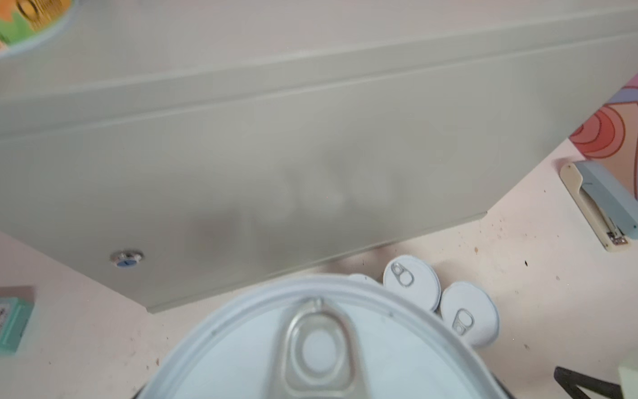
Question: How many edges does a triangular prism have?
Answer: A triangular prism has nine edges.

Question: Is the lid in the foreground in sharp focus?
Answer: No, the lid in the foreground appears somewhat blurred.

Question: Find the depth of point (367, 76).
Answer: Roughly 179 millimeters.

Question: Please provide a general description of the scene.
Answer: A large round lid with a ring pull fills the bottom of the view, with smaller pull-tab cans standing on a pale surface just beyond it. Behind them is a plain, light grey, box-like panel with a small lock-like fitting. A stapler lies to the right, near a colourful patterned item at the edge of the view.

Question: camera distance: the held tin at (316, 387) less than point (187, 309)? Reply YES or NO.
Answer: YES.

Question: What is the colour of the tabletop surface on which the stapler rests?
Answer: The tabletop surface is a pale pink.

